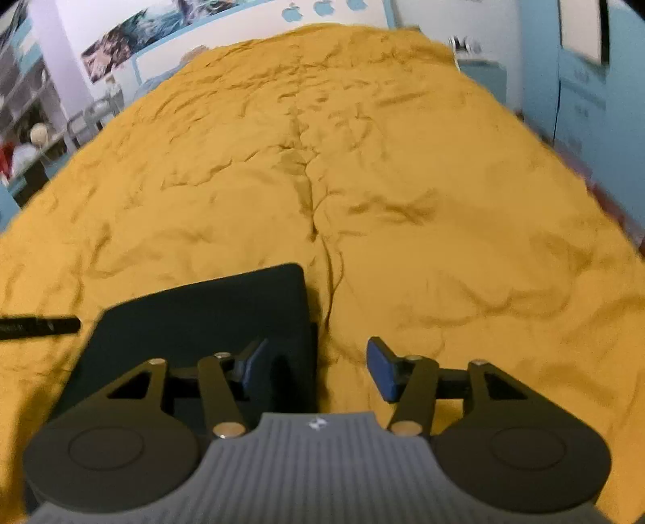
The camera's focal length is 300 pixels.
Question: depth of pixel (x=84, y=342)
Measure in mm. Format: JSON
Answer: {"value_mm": 221}

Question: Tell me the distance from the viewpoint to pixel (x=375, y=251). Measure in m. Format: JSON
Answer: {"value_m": 0.222}

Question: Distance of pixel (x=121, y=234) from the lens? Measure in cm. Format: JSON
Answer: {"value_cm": 35.5}

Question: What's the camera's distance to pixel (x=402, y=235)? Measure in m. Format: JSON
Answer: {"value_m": 0.228}

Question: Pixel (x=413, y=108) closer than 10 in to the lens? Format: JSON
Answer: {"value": false}

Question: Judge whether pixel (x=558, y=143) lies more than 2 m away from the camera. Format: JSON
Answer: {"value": false}

